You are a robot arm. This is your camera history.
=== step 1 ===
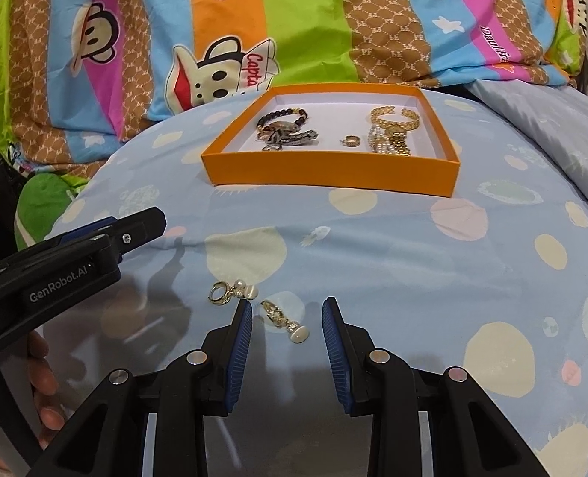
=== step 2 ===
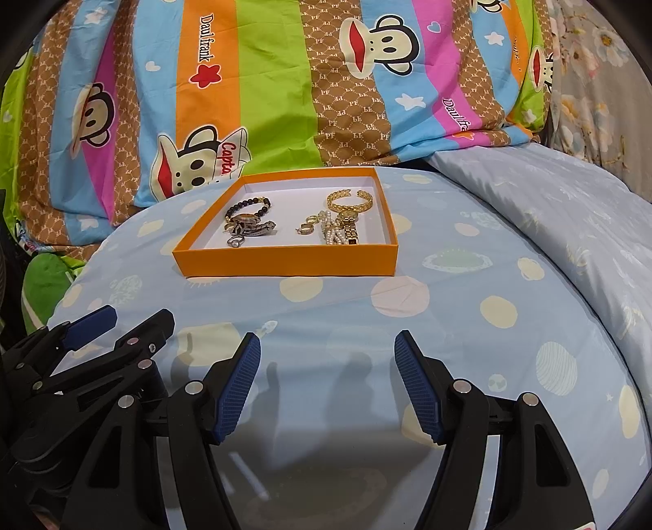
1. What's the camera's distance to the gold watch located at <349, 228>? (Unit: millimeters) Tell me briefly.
Maybe 260 mm.
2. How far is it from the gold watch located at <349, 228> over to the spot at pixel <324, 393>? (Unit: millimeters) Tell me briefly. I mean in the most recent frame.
About 172 mm, straight-line.
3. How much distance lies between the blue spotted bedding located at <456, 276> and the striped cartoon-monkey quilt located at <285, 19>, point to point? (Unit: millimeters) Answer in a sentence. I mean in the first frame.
I'd say 472 mm.
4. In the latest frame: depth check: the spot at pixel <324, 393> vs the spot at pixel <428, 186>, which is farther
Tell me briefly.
the spot at pixel <428, 186>
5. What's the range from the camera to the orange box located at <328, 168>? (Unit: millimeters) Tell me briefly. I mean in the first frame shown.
Roughly 189 mm.
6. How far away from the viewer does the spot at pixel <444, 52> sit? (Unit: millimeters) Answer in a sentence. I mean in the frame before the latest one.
The depth is 324 mm.
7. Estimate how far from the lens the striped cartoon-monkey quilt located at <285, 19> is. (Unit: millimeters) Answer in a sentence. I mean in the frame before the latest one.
The striped cartoon-monkey quilt located at <285, 19> sits about 347 mm away.
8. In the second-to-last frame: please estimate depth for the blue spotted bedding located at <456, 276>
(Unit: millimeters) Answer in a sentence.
Its depth is about 131 mm.
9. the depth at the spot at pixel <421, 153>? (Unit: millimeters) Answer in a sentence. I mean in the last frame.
It's roughly 409 mm from the lens.
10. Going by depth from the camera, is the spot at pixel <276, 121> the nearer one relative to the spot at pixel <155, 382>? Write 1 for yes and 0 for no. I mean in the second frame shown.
0
